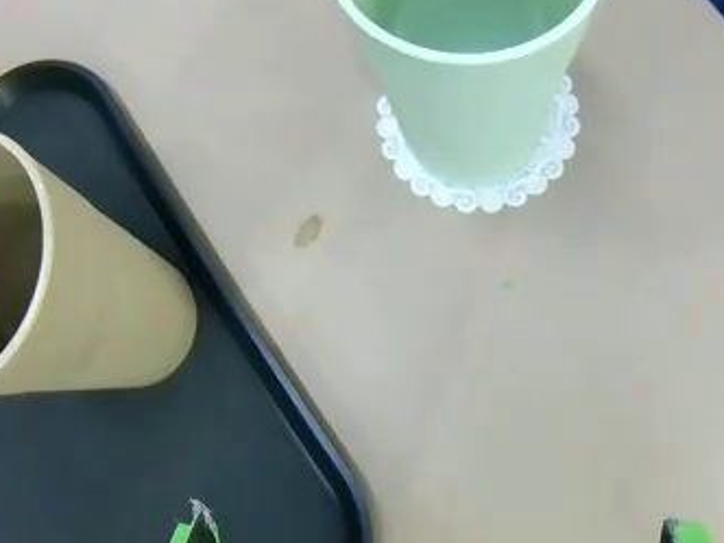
### Verify: the spot at pixel (666, 356) has smaller depth from the camera than the spot at pixel (86, 134).
a. No
b. Yes
b

### Verify: the spot at pixel (683, 166) has smaller depth from the camera than the spot at pixel (550, 14).
a. Yes
b. No
b

### How far away does the spot at pixel (66, 541) sit from the point where this was shot?
a. 17.5 centimetres
b. 36.0 centimetres
c. 8.5 centimetres
b

### Please compute the straight-line distance between the spot at pixel (107, 513) and the spot at pixel (685, 493).
a. 27.4 centimetres
b. 66.1 centimetres
c. 42.6 centimetres
d. 102.6 centimetres
a

### Depth estimate for the spot at pixel (685, 493), please.
a. 14.4 centimetres
b. 21.8 centimetres
c. 49.8 centimetres
d. 32.9 centimetres
d

### Could you estimate how far the spot at pixel (107, 513) is from the camera?
a. 36.0 centimetres
b. 77.9 centimetres
a

